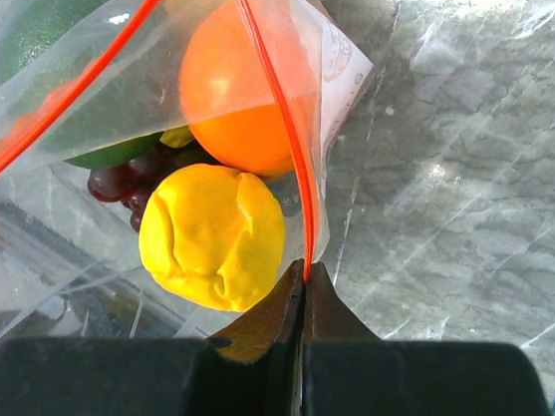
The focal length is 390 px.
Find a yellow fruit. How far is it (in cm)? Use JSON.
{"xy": [212, 226], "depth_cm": 15.5}
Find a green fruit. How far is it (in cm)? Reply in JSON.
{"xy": [116, 155], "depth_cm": 21.2}
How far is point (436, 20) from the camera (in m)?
0.18
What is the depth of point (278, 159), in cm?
17.4
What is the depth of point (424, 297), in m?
0.24
